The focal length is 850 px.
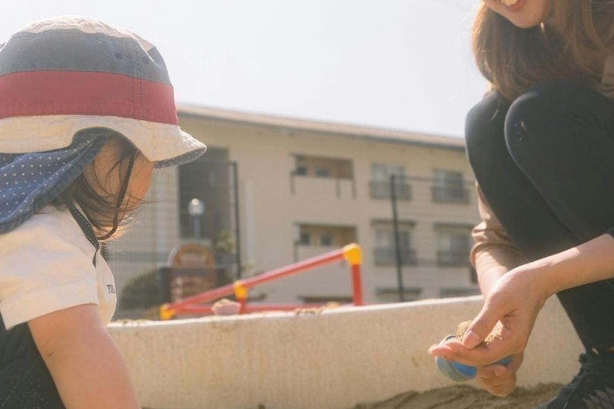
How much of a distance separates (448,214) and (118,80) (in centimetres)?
1806

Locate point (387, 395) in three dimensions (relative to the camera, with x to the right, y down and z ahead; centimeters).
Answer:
(23, 55, 242)

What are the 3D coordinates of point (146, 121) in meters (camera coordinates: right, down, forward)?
(-0.25, -0.13, 1.32)

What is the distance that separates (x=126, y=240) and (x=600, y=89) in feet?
35.7

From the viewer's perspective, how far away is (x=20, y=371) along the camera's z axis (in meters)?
1.10

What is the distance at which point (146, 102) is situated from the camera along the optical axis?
133 centimetres

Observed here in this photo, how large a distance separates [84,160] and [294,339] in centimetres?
133

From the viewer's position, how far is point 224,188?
15748 millimetres

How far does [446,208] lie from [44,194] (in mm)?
18217

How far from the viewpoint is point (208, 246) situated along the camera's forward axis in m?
12.9

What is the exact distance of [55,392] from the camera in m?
1.10

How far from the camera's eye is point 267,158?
17.1 metres

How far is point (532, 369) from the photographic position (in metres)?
2.31

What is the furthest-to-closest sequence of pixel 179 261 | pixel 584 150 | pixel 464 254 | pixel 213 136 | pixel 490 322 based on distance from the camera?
pixel 464 254, pixel 213 136, pixel 179 261, pixel 584 150, pixel 490 322

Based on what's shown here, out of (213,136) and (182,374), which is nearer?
(182,374)

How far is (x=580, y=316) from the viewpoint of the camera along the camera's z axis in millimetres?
1798

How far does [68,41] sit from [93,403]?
0.55m

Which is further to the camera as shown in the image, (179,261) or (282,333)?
(179,261)

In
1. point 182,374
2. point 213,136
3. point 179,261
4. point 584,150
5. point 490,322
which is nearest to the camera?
point 490,322

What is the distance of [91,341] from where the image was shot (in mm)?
1058

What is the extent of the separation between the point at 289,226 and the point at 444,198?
4052 millimetres

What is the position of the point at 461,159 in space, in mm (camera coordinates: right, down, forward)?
(3761, -1094, 20391)

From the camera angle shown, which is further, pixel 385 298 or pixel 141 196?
pixel 385 298
